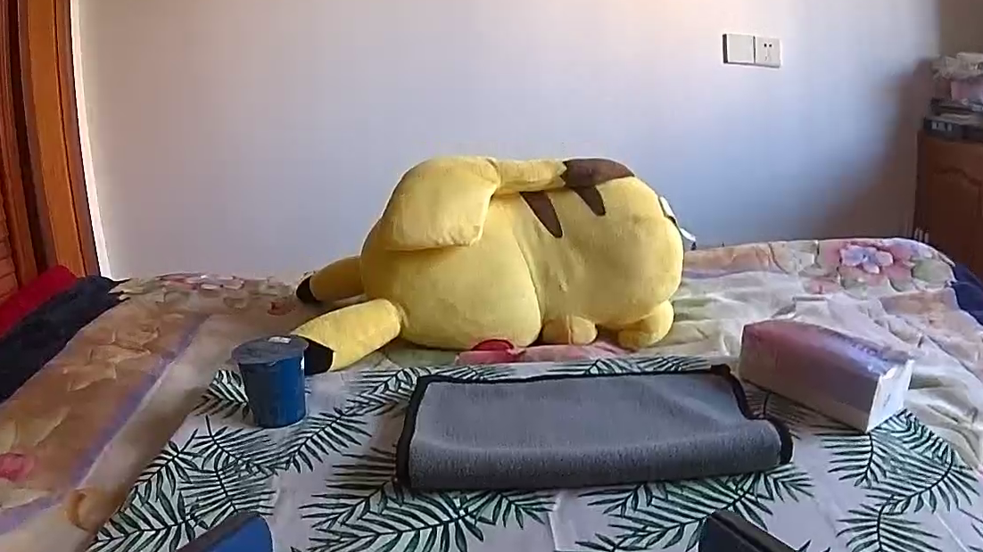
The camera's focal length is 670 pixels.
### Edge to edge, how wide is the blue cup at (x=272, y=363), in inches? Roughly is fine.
2 inches

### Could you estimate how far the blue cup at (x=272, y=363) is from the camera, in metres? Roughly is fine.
0.53 metres

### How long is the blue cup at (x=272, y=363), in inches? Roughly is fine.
3 inches

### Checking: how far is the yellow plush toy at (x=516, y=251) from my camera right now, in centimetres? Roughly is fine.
73 centimetres

